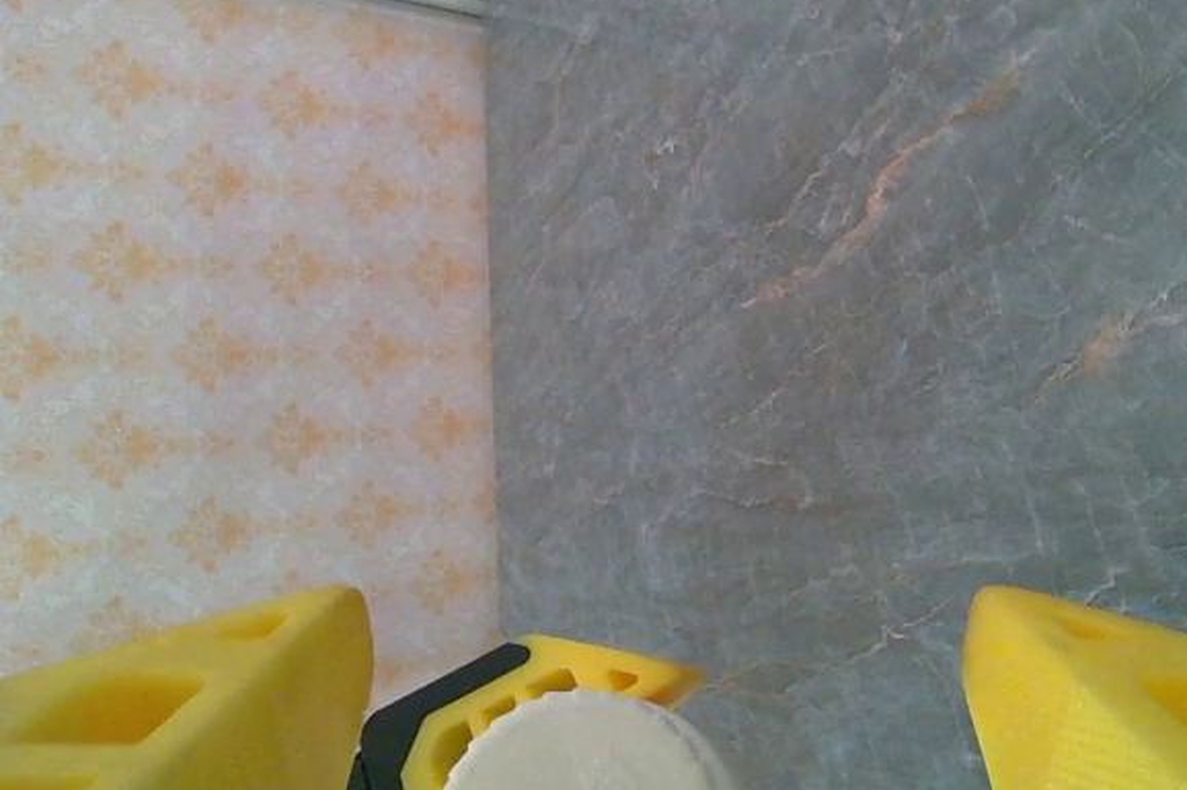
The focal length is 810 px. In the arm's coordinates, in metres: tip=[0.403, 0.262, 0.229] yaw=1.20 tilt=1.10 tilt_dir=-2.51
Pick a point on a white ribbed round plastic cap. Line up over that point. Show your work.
White ribbed round plastic cap: pixel (582, 756)
Spot straight below the gripper: right of the picture
Error right in the picture ~ -0.023 m
Error up in the picture ~ -0.025 m
Picture right, in the arm's axes = (cos(yaw), sin(yaw)) = (cos(1.20), sin(1.20)) = (0.362, 0.932)
Picture up, in the arm's axes = (-sin(yaw), cos(yaw)) = (-0.932, 0.362)
Move = error right * picture right + error up * picture up = -0.023 * (0.362, 0.932) + (-0.025) * (-0.932, 0.362) = (0.015, -0.030) m
Target = tip + move = (0.403, 0.262) + (0.015, -0.030) = (0.418, 0.232) m
Distance to move = sqrt(0.015**2 + (-0.030)**2) = 0.034 m
Lined up already (within 0.02 m)? 0.034 >= 0.02, so no
